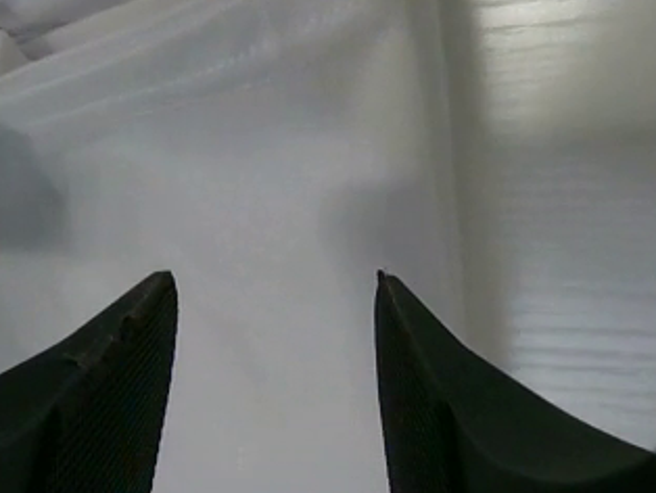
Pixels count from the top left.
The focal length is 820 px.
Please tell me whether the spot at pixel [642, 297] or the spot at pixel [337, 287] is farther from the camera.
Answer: The spot at pixel [337, 287] is deeper.
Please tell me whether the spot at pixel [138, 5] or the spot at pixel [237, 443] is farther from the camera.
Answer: The spot at pixel [237, 443] is deeper.
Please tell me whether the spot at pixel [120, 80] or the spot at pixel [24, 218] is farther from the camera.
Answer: The spot at pixel [24, 218] is deeper.
